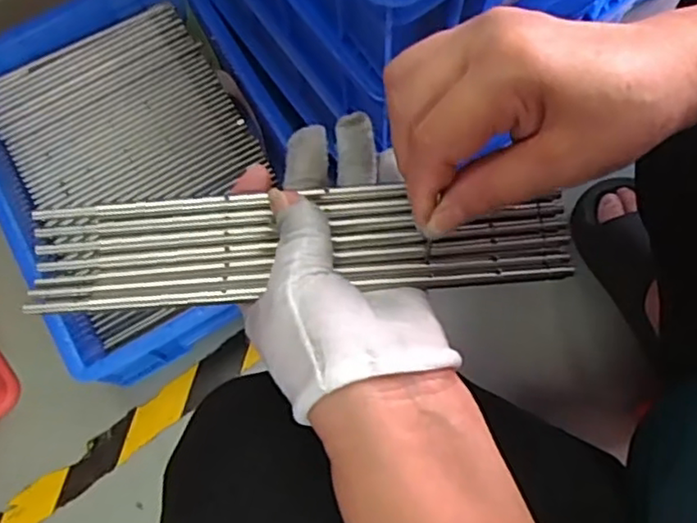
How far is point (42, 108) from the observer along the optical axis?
0.740m

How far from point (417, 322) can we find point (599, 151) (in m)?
0.098

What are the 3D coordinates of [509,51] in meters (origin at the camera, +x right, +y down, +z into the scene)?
(0.059, -0.076, 0.233)

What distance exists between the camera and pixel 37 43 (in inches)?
28.36

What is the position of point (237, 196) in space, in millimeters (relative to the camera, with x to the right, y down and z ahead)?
(-53, -31, 306)

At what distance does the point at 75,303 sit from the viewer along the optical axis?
0.945 ft

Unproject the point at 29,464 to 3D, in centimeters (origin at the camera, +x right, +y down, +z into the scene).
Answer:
(-34.4, 21.9, 69.1)

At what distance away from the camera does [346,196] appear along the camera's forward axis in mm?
312

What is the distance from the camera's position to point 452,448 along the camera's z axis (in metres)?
0.248

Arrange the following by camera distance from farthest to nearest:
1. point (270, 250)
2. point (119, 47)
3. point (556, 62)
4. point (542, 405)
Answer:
point (119, 47) → point (542, 405) → point (270, 250) → point (556, 62)

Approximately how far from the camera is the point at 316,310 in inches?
10.03

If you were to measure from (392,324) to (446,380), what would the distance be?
0.032 metres

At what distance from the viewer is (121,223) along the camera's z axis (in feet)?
0.994

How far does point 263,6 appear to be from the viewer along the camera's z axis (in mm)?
582

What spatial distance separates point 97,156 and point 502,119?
0.608 m

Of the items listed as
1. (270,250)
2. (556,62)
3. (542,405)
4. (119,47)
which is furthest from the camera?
(119,47)

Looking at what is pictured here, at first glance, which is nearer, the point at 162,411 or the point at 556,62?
the point at 556,62

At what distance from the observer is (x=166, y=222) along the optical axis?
30.5cm

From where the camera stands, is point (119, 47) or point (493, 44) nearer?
point (493, 44)

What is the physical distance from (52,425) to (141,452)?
0.362 ft

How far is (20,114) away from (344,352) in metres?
0.649

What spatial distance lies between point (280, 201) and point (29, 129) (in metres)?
0.569
